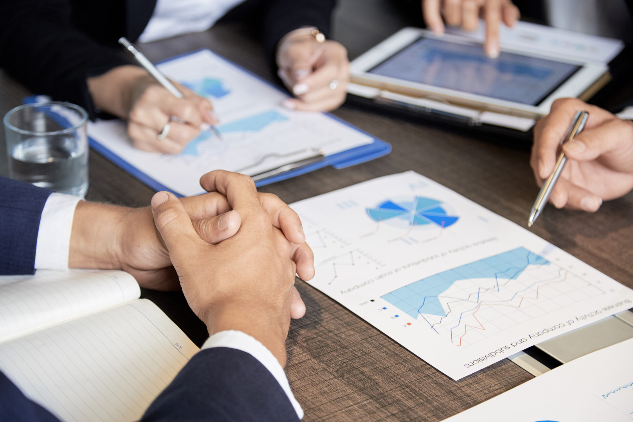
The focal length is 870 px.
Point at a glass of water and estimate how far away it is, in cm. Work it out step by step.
Pixel: (49, 145)
Edges: (23, 105), (81, 196)
Size in the image = sqrt((81 - 23)^2 + (196 - 105)^2) = 108 px
Real size: about 9.9 cm
Distance = focal length * real size / size in the image = 870 * 9.9 / 108 = 79.8 cm
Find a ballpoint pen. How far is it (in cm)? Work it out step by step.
Pixel: (557, 167)
Edges: (528, 226), (584, 111)
Size in the image = sqrt((584 - 528)^2 + (226 - 111)^2) = 128 px
Real size: about 11.6 cm
Distance = focal length * real size / size in the image = 870 * 11.6 / 128 = 78.8 cm
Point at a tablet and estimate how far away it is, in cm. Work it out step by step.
Pixel: (472, 73)
Edges: (352, 62), (596, 85)
Size in the image = sqrt((596 - 352)^2 + (85 - 62)^2) = 245 px
Real size: about 28.3 cm
Distance = focal length * real size / size in the image = 870 * 28.3 / 245 = 100.5 cm
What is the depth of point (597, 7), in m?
1.23
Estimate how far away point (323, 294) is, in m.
0.70
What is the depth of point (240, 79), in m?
1.01
